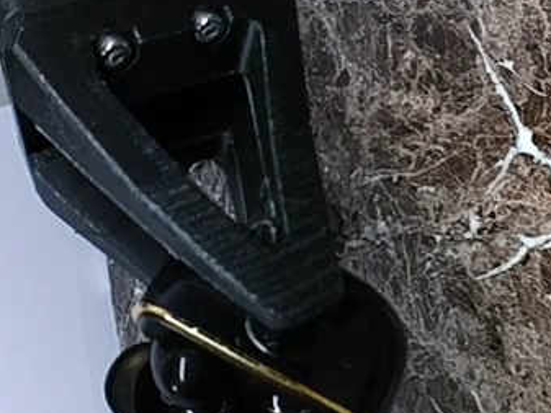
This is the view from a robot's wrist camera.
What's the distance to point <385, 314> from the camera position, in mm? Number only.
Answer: 111
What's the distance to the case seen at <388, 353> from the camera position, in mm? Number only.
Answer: 107
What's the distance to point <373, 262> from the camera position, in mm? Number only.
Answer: 436
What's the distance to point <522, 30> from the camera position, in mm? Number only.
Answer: 350
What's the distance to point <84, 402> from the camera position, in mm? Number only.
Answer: 700
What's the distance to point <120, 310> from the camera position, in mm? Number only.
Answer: 730
